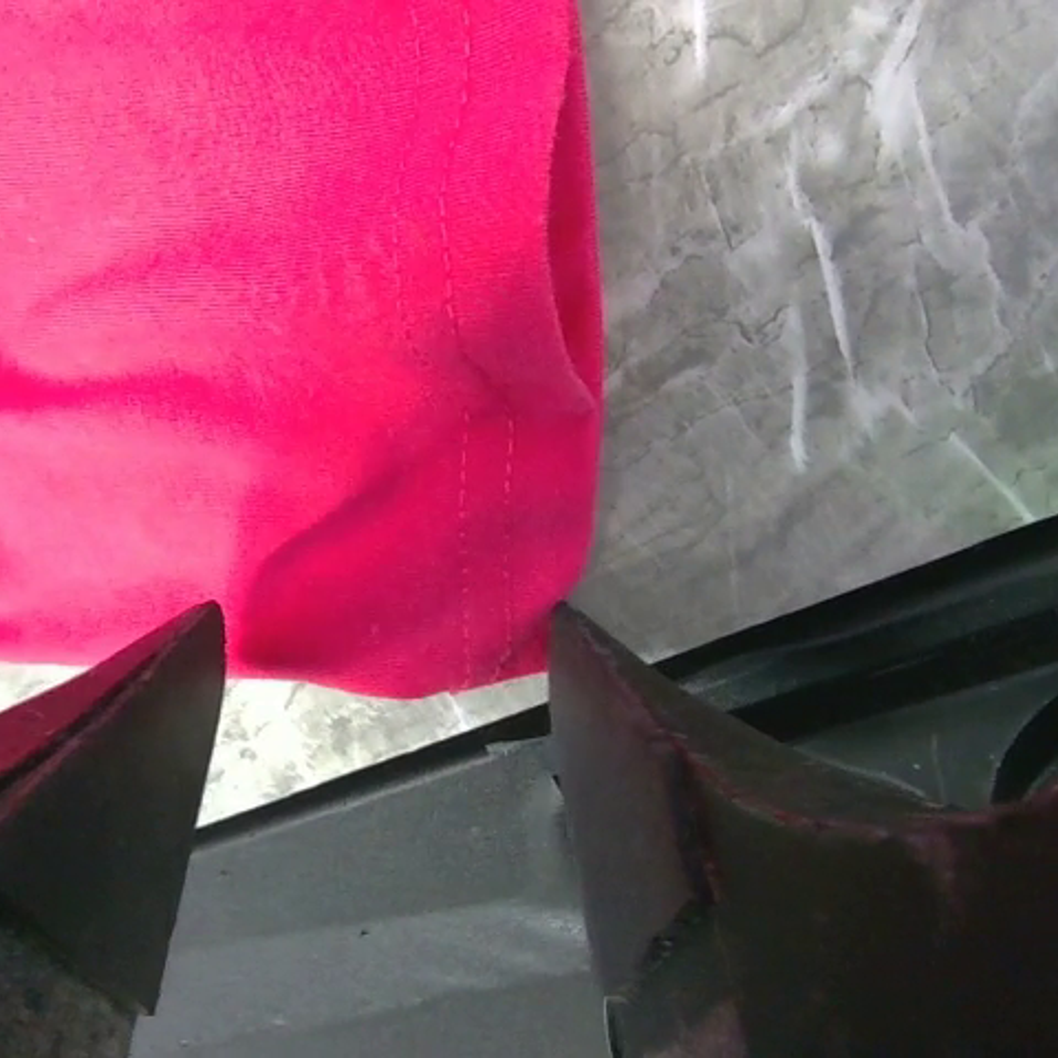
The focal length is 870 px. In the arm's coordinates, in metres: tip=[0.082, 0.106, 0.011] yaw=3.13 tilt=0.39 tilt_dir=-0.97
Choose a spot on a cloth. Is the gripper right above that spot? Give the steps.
Cloth: at (115, 314)
Where the gripper would land: (383, 631)
Offset right in the picture ~ -0.043 m
Offset up in the picture ~ 0.053 m
Picture right, in the arm's axes = (cos(yaw), sin(yaw)) = (cos(3.13), sin(3.13)) = (-1.000, 0.012)
Picture up, in the arm's axes = (-sin(yaw), cos(yaw)) = (-0.012, -1.000)
Move = offset right * picture right + offset up * picture up = -0.043 * (-1.000, 0.012) + 0.053 * (-0.012, -1.000) = (0.042, -0.054) m
Goal = tip + move = (0.082, 0.106) + (0.042, -0.054) = (0.124, 0.052) m
Distance to move = sqrt(0.042**2 + (-0.054)**2) = 0.068 m
Lined up (within 0.02 m)? 0.068 >= 0.02, so no
